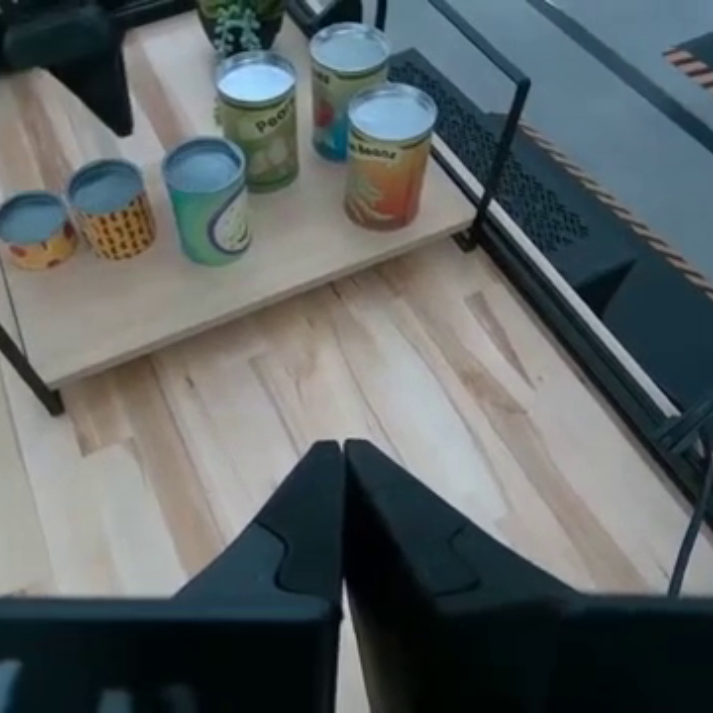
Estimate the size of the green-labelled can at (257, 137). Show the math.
Physical span ≈ 11.5 cm
Edge pixels: (255, 52), (259, 190)
Apparent span = √((259 - 255)² + (190 - 52)²) = 138 px
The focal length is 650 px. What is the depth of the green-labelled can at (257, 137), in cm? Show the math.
Depth = focal length · physical span / apparent span = 650 · 11.5 / 138 = 54.2 cm
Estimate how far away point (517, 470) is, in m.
0.493
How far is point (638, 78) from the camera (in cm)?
206.8
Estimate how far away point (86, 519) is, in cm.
48.7
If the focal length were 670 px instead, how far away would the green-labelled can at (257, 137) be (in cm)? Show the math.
Depth = focal length · physical span / apparent span = 670 · 11.5 / 138 = 55.8 cm
